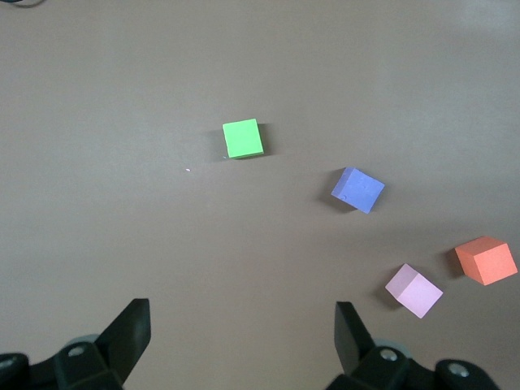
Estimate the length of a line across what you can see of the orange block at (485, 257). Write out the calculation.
True size ≈ 8.3 cm
Opposite edges: (477, 238), (495, 281)
Size in pixels = √((495 − 477)² + (281 − 238)²) = 47 px
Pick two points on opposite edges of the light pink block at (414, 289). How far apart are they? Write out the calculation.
True size ≈ 6.3 cm
Opposite edges: (402, 304), (424, 277)
Size in pixels = √((424 − 402)² + (304 − 277)²) = 35 px
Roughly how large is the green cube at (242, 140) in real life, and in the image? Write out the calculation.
True size ≈ 6.0 cm
Opposite edges: (239, 121), (246, 156)
Size in pixels = √((246 − 239)² + (156 − 121)²) = 36 px
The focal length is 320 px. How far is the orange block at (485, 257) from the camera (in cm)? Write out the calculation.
Distance from the camera = focal length × true size / size in pixels = 320 × 8.3 / 47 = 56.5 cm
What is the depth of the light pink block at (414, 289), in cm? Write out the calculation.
Distance from the camera = focal length × true size / size in pixels = 320 × 6.3 / 35 = 57.6 cm
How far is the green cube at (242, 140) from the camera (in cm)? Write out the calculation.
Distance from the camera = focal length × true size / size in pixels = 320 × 6.0 / 36 = 53.3 cm
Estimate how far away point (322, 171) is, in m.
0.606
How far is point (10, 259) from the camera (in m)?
0.642
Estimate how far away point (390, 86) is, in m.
0.587
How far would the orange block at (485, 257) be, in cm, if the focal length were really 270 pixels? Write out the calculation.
Distance from the camera = focal length × true size / size in pixels = 270 × 8.3 / 47 = 47.7 cm
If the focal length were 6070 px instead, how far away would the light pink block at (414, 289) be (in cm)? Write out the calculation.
Distance from the camera = focal length × true size / size in pixels = 6070 × 6.3 / 35 = 1092.6 cm
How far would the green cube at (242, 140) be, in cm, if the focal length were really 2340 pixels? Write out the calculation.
Distance from the camera = focal length × true size / size in pixels = 2340 × 6.0 / 36 = 390.0 cm
